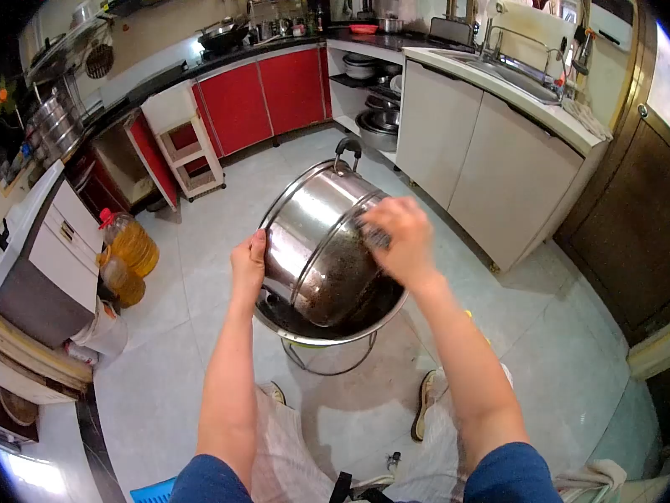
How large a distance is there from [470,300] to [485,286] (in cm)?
11.1

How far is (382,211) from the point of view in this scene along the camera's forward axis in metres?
0.35

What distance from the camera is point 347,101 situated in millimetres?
1508

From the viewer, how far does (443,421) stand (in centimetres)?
34.5

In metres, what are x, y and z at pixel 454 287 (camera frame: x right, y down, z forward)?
(0.484, 0.143, 0.963)

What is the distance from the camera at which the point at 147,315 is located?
3.228 ft

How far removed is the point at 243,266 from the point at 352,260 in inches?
6.94

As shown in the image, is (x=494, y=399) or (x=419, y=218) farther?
(x=419, y=218)

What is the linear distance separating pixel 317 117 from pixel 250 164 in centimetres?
56.2

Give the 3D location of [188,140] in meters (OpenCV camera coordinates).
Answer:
(-0.807, -0.614, 1.160)

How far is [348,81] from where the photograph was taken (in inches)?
54.23

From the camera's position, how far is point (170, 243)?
123.1cm

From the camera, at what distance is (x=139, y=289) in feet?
3.44

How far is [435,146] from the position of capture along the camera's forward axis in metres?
0.97

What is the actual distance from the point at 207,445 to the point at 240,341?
17.1cm

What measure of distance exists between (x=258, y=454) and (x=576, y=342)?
1.37m

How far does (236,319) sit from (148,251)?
1.09 metres

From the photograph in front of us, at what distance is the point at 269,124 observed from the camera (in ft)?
4.96

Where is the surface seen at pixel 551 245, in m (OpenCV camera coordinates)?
(1.175, -0.048, 1.039)
